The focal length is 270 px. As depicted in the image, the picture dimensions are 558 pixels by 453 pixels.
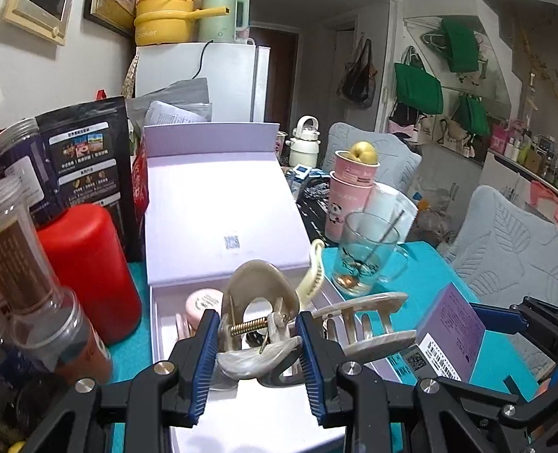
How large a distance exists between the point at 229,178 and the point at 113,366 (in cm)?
31.1

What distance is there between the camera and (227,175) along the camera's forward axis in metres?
0.41

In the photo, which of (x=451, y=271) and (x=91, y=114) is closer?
(x=91, y=114)

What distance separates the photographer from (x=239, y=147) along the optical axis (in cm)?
44.1

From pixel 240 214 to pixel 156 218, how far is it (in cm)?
11.7

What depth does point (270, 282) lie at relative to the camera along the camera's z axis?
116mm

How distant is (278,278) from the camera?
0.12m

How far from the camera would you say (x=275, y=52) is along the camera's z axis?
3255 mm

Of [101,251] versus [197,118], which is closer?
[101,251]

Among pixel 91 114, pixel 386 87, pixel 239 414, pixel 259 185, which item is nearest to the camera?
pixel 239 414

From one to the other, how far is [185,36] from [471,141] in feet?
8.17

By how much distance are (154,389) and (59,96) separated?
662mm

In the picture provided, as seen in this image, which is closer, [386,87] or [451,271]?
[451,271]

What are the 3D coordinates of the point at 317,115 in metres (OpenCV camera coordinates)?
(0.483, -1.361, 3.054)

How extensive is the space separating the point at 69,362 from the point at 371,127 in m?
2.28

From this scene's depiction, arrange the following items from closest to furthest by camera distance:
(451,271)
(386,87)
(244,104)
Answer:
(451,271) → (244,104) → (386,87)

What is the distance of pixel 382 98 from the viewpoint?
1.76 metres

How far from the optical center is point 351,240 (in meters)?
0.36

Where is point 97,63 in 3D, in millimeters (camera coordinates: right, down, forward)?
(-535, -521, 567)

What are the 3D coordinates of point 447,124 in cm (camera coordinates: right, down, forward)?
(154.8, -94.8, 196.4)

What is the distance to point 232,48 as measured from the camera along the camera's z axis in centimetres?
83.4

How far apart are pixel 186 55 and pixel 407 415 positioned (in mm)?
1068

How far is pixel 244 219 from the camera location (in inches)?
14.47
